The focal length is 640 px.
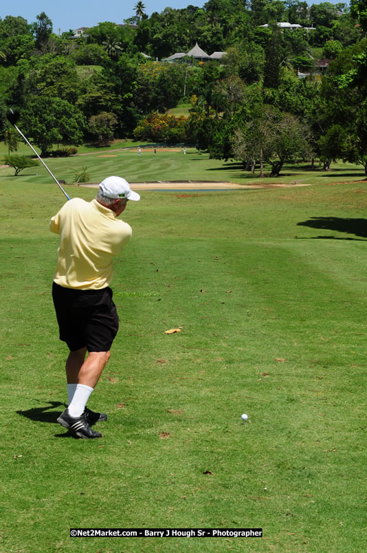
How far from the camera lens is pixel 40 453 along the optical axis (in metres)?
5.72

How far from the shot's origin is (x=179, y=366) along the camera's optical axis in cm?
882

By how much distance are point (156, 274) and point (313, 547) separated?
12.9 metres

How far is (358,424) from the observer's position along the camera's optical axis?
22.1 ft

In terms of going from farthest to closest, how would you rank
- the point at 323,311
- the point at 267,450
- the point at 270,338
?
the point at 323,311 > the point at 270,338 > the point at 267,450

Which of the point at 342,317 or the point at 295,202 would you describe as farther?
the point at 295,202

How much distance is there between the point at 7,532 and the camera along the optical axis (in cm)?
441

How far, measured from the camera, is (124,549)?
14.1 feet

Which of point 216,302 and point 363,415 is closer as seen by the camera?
point 363,415

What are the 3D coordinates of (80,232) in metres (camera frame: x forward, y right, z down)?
(6.13, -0.99, -0.42)

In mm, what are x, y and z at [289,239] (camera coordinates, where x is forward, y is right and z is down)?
(28750, 4774, -1684)

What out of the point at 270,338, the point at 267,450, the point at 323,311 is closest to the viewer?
the point at 267,450

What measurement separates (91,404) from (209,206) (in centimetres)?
3653

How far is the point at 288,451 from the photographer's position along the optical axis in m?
5.96

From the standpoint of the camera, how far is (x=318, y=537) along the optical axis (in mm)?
4508

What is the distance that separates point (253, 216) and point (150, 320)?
88.9ft

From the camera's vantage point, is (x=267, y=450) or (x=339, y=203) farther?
(x=339, y=203)

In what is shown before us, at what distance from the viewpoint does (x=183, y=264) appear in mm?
18953

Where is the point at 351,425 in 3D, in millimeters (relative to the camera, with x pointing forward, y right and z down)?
(6691, 1758, 1557)

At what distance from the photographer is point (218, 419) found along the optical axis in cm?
678

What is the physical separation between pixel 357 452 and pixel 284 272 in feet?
38.2

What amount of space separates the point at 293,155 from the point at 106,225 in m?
67.8

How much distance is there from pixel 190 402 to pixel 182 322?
427 cm
